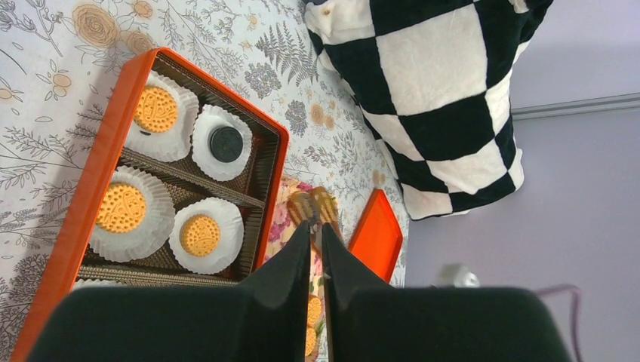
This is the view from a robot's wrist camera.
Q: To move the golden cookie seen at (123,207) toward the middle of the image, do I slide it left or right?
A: right
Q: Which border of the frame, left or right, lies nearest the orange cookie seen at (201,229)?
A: left
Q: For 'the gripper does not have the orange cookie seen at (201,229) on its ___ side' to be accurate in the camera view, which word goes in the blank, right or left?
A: right
